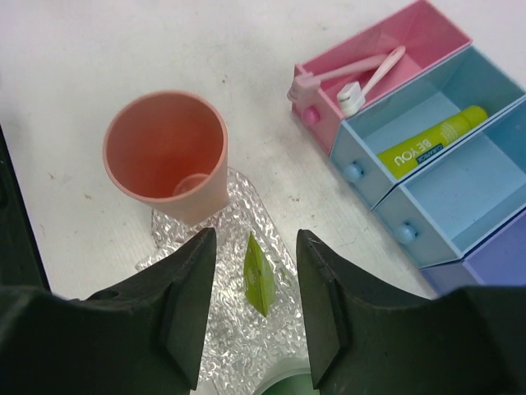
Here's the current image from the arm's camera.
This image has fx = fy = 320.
What lateral offset separates the pink cup from the gripper's fingertips (cm)? Number only. Positive means right.
Answer: -8.6
What's the remaining forward stroke to the pink bin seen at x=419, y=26 (cm)? Number only.
Answer: 29.5
How far forward is the pink toothbrush seen at x=306, y=84, measured from the fingertips along where the gripper points (cm)? Number only.
Answer: 17.6
